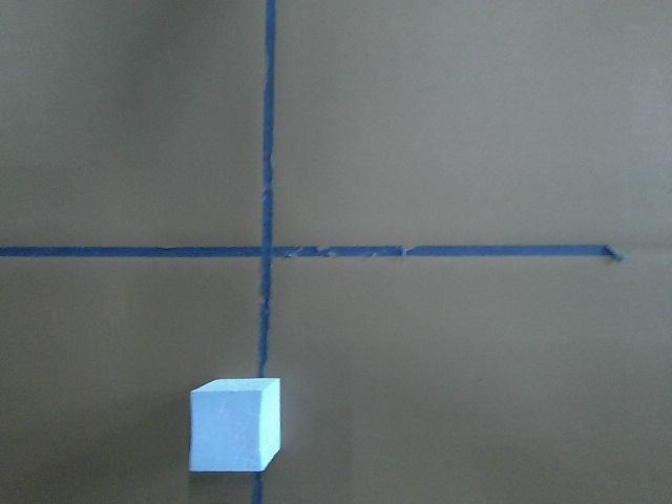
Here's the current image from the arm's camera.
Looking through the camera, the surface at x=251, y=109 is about 46.5 cm away.
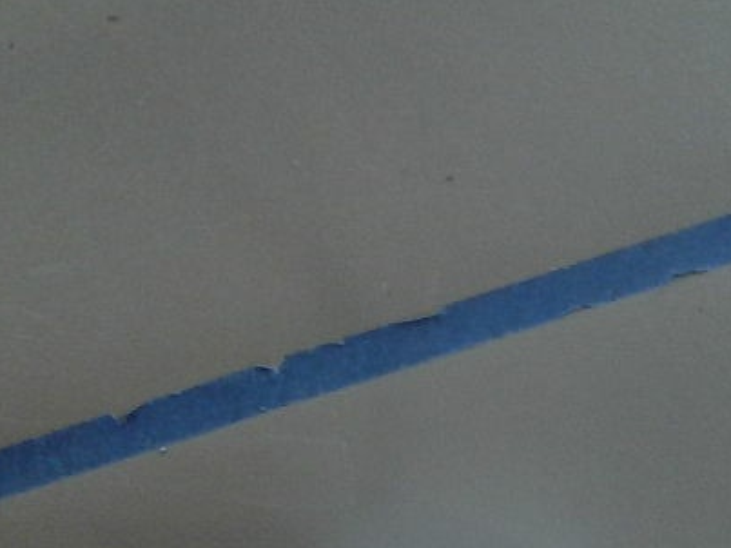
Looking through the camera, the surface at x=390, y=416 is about 17.0 cm away.
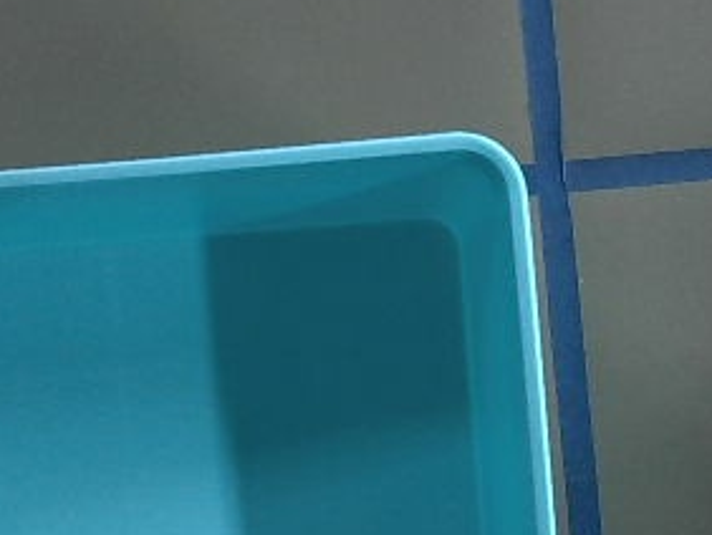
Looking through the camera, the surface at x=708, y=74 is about 36.2 cm away.
